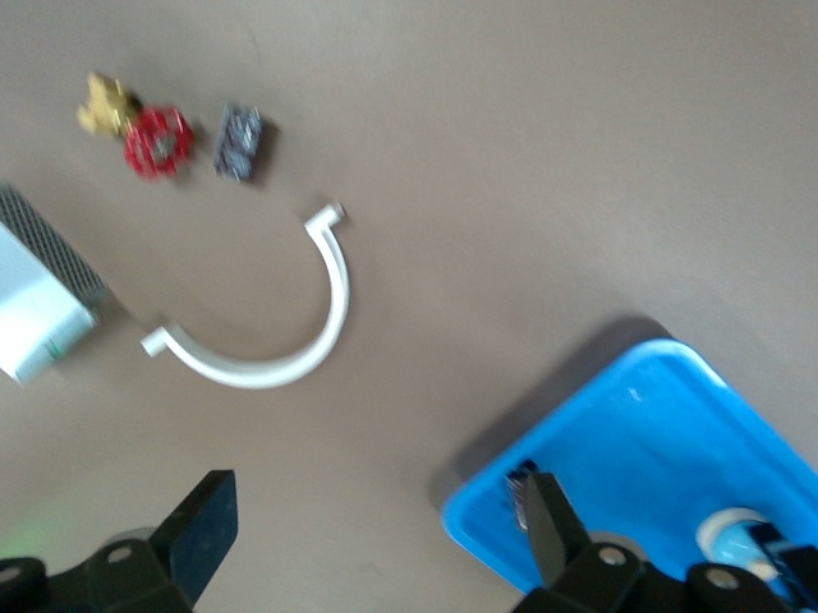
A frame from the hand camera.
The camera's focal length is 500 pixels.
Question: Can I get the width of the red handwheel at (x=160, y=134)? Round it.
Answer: Around 5 cm.

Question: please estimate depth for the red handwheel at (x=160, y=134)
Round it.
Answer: Around 33 cm.

